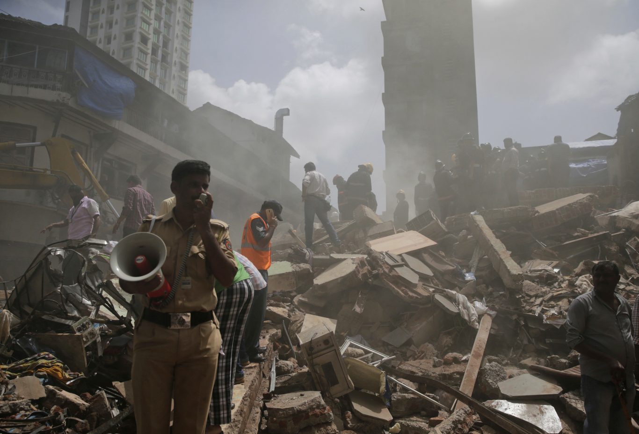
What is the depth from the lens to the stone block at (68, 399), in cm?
281.6
